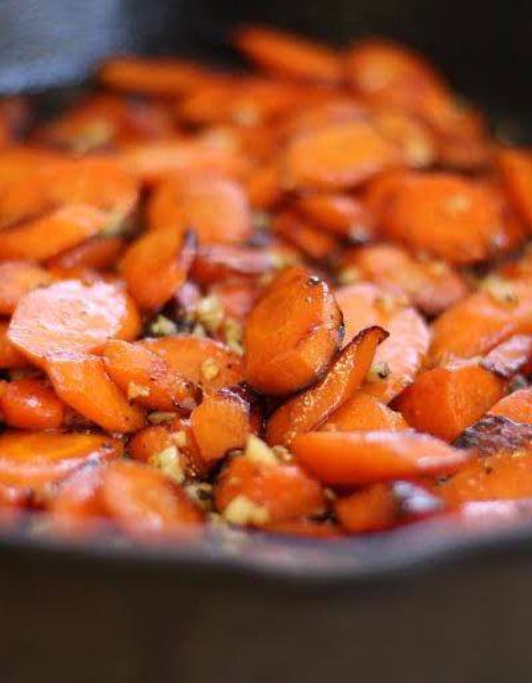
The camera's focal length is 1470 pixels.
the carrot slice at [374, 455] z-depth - 13 in
